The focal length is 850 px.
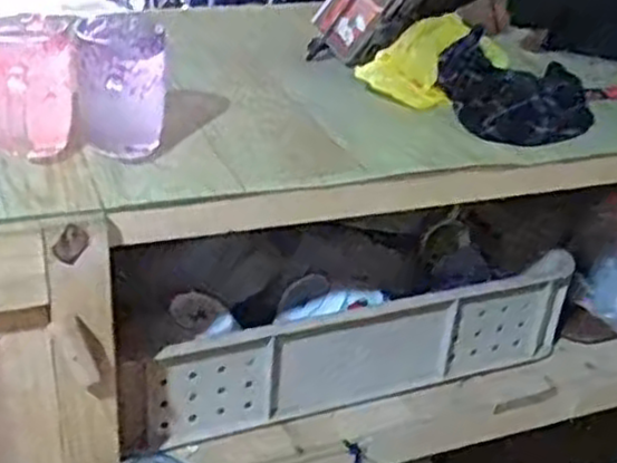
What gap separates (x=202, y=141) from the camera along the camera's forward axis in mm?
825

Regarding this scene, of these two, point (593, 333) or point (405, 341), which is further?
point (593, 333)

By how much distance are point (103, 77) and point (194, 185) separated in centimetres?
12.2

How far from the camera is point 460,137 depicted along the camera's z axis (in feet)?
2.864

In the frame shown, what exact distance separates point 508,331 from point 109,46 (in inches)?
23.94

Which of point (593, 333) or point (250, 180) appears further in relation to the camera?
point (593, 333)

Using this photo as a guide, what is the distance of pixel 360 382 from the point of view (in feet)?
3.284

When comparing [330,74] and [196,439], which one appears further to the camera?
[330,74]

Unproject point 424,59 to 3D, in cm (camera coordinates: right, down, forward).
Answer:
(13.2, -19.5, 96.9)

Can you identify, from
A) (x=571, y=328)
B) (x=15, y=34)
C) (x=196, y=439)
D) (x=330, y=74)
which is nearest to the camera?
(x=15, y=34)

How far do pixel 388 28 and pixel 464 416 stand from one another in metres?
0.471

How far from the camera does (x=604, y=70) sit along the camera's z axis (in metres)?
1.075

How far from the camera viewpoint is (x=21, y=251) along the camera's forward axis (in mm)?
681

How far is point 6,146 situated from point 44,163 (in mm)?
35

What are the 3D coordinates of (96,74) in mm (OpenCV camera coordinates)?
(-184, -137, 743)

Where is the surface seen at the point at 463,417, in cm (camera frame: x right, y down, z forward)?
(18.7, 22.4, 102.7)

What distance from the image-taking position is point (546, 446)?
1.475m

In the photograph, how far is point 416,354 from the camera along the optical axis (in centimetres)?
101.4

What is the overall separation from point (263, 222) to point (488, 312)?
1.271ft

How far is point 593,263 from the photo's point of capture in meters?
1.238

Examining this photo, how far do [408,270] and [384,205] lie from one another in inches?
17.00

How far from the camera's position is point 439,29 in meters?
0.976

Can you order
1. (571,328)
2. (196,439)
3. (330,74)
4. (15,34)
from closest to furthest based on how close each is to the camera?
(15,34), (196,439), (330,74), (571,328)
